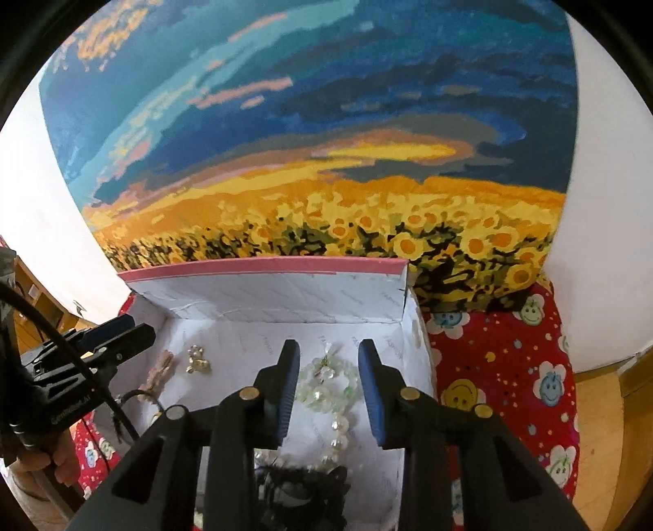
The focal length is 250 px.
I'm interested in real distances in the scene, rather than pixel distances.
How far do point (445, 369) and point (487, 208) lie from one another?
0.119m

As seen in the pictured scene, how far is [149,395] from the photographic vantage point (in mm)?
185

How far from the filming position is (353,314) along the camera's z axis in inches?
7.79

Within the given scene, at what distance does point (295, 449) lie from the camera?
14.9 cm

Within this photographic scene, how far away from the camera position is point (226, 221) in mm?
174

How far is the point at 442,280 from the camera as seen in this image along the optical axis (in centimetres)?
17.5

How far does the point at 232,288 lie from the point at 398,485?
0.190 meters

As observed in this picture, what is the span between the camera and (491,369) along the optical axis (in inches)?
6.11

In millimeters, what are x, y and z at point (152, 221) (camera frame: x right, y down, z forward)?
(-163, -57, 186)

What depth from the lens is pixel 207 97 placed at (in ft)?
0.348

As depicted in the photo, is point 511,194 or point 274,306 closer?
point 511,194

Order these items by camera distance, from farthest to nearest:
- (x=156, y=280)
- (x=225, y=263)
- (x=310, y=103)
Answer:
(x=156, y=280) → (x=225, y=263) → (x=310, y=103)

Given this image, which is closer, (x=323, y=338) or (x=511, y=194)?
(x=511, y=194)

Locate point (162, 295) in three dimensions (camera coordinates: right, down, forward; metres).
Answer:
(-0.172, 0.012, 0.219)

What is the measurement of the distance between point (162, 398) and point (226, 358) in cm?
8.9

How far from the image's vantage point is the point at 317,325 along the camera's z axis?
0.702ft

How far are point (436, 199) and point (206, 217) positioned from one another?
0.164 m
